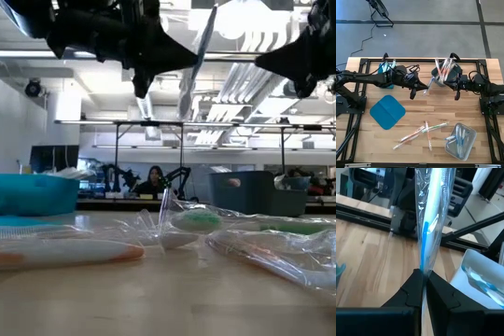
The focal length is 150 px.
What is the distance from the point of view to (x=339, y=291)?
0.31 metres

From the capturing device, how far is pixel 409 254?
0.49 m

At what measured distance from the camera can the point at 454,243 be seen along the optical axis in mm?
614

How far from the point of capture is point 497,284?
45.8 centimetres

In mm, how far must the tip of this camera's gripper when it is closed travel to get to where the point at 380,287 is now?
272

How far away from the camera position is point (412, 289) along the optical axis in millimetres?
74

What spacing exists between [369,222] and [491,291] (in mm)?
432

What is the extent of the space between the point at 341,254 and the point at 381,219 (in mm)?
227

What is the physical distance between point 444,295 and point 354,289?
0.31 meters

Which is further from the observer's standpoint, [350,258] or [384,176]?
[350,258]

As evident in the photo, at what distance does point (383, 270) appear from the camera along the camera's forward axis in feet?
1.31

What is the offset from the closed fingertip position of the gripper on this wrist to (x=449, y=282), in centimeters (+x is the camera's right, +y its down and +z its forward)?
(8.5, 7.0, 34.7)

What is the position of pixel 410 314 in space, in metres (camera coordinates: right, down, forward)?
(-0.002, 0.014, 0.034)

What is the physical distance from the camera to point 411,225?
0.53 meters

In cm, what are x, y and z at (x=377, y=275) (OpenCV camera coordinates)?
(-11.0, 5.9, 38.0)

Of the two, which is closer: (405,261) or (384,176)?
(384,176)

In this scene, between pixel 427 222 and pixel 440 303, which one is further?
pixel 427 222

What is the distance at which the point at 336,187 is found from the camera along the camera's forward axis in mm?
2554

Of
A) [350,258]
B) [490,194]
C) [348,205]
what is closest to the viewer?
[350,258]

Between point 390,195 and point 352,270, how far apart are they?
0.730ft

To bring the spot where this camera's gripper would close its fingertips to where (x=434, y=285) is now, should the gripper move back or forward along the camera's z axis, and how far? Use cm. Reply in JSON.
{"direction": "back", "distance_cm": 3.0}

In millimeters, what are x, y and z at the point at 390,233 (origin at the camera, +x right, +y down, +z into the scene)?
(-104, -67, 530)

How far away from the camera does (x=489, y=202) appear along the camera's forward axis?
5.54 m

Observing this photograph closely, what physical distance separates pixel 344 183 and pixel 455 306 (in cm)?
220.7

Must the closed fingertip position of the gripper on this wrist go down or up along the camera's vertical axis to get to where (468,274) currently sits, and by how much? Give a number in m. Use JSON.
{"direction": "down", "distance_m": 0.037}

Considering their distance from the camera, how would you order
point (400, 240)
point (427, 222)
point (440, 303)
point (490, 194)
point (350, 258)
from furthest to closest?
point (490, 194), point (400, 240), point (350, 258), point (427, 222), point (440, 303)

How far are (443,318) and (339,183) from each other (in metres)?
3.36
